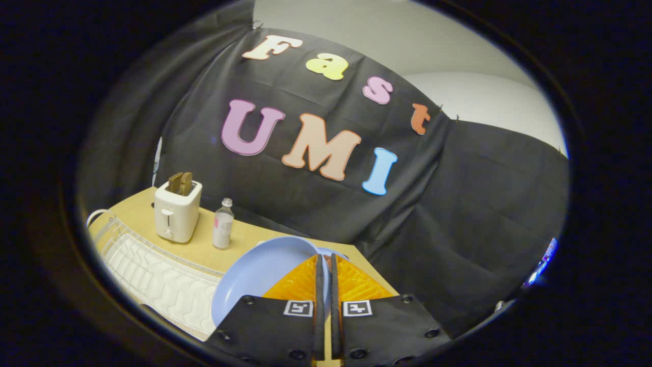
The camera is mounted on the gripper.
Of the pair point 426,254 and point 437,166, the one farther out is point 437,166.
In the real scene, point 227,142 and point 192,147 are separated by 234mm, point to point.
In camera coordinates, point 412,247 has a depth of 1029mm.
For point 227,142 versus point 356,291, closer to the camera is point 356,291.
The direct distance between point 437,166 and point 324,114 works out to 981mm.
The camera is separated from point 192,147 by 665mm.
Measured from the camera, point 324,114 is 841mm away.
